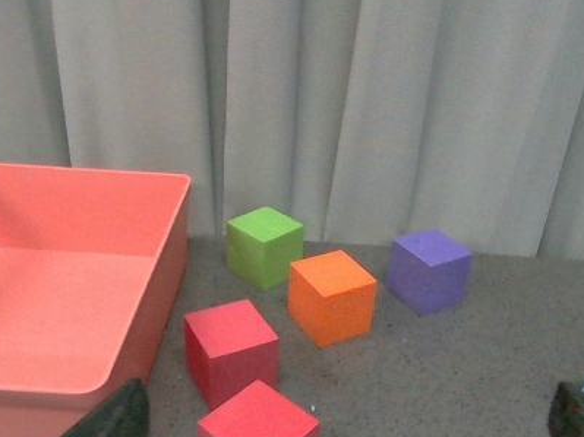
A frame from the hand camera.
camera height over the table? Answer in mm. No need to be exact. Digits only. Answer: 344
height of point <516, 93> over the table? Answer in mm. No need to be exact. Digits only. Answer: 200
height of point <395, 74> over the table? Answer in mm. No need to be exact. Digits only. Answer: 211
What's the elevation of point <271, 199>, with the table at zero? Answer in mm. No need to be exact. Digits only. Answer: 58
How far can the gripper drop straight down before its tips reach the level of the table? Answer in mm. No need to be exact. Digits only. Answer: 273
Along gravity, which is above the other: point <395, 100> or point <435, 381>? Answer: point <395, 100>
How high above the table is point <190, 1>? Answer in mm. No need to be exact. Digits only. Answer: 264
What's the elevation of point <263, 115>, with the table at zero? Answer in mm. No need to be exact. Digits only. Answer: 159
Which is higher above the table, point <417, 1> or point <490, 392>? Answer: point <417, 1>
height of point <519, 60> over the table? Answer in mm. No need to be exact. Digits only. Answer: 233
